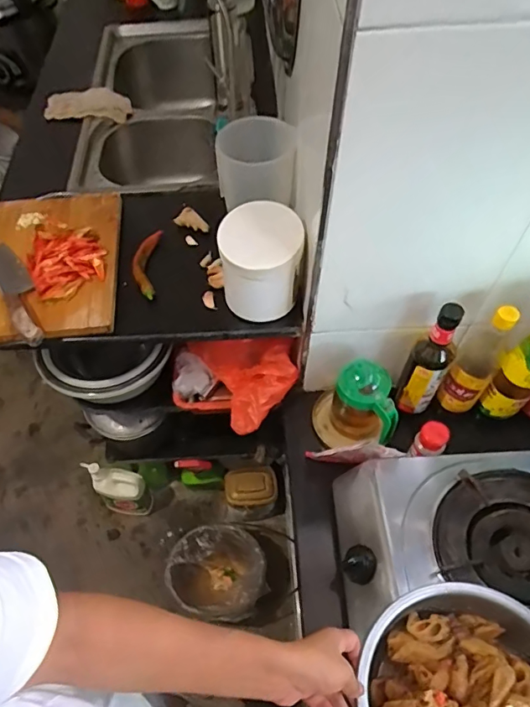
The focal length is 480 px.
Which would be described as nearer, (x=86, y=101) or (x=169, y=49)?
(x=86, y=101)

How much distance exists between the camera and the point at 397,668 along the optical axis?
1.697ft

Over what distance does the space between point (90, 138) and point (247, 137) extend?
465 millimetres

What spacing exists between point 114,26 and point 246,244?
0.929m

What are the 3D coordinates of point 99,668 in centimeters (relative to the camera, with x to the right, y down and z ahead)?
(-13.4, 25.5, 34.6)

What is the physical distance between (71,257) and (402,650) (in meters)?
0.743

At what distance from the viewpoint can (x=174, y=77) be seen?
5.066ft

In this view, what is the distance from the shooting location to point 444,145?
59.3cm

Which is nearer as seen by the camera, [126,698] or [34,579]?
[34,579]

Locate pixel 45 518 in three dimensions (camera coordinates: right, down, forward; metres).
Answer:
(-0.653, 0.497, 1.333)

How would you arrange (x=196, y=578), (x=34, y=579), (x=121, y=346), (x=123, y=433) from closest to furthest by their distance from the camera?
(x=34, y=579), (x=121, y=346), (x=123, y=433), (x=196, y=578)

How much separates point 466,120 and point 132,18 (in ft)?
3.605

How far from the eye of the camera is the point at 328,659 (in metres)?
0.411

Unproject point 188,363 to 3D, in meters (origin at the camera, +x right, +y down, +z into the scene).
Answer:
(-0.150, 0.028, 0.917)

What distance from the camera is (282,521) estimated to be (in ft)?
4.464

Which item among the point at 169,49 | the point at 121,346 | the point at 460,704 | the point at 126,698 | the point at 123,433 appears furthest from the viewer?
the point at 169,49

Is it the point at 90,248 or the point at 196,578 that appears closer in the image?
the point at 90,248

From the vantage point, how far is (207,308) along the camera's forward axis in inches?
31.63

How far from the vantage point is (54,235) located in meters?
0.849

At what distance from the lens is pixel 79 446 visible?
4.699ft

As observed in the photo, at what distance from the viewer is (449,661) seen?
48.7 centimetres

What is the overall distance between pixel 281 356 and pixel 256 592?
62.9 centimetres

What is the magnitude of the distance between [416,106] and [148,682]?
615 millimetres
